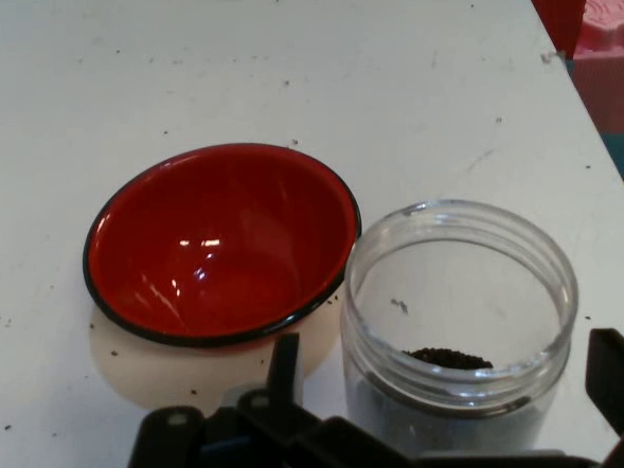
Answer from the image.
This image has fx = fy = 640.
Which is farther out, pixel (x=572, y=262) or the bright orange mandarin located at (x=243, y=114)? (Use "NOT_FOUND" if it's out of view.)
NOT_FOUND
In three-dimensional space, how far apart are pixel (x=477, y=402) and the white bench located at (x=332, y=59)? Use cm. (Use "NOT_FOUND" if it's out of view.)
46.6
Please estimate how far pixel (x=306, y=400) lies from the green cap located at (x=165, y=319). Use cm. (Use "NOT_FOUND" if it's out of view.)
NOT_FOUND
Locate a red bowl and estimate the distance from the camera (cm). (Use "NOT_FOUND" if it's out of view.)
(x=223, y=241), 42.1 cm
